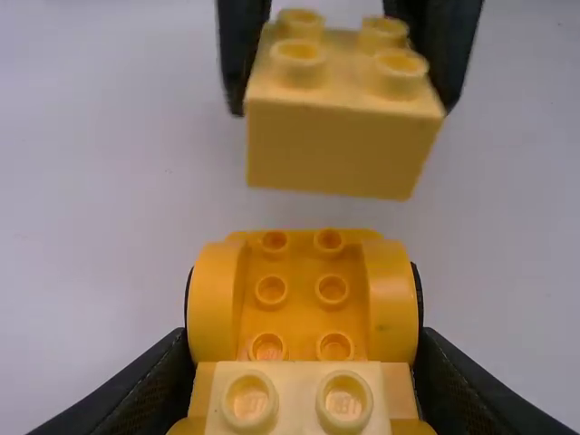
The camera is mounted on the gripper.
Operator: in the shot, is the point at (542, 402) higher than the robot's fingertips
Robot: no
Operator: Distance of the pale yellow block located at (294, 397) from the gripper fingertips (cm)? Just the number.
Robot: 3.4
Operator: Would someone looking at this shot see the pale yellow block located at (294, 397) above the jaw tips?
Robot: no
